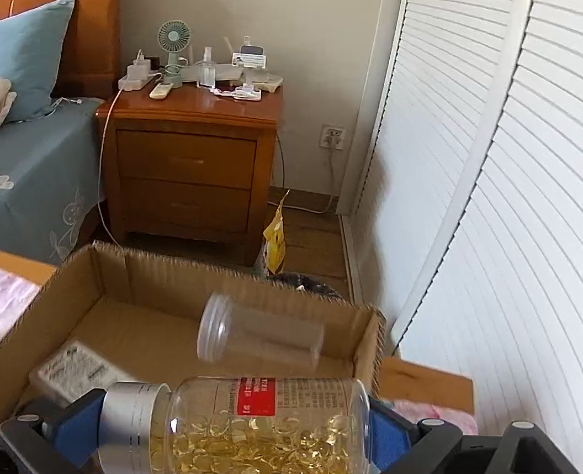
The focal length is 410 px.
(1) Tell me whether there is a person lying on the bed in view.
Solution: No, nobody is visible on the bed.
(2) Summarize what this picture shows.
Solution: A gripper holds a clear bottle of golden capsules near an open cardboard box, with a bed and a wooden nightstand in the background.
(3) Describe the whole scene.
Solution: In a bedroom, a clear bottle filled with golden capsules is held in the foreground by an open cardboard box with a clear plastic container inside. Behind it are a wooden nightstand with a small green fan and other items on top, and part of a bed with a blue-grey pillow. White louvered doors run along the right side.
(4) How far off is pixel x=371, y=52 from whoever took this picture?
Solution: As far as I can tell, pixel x=371, y=52 is 125.4 centimeters from the camera.
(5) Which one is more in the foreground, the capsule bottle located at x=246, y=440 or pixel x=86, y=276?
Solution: Measured from the camera, the closer of the capsule bottle located at x=246, y=440 and pixel x=86, y=276 is the capsule bottle located at x=246, y=440.
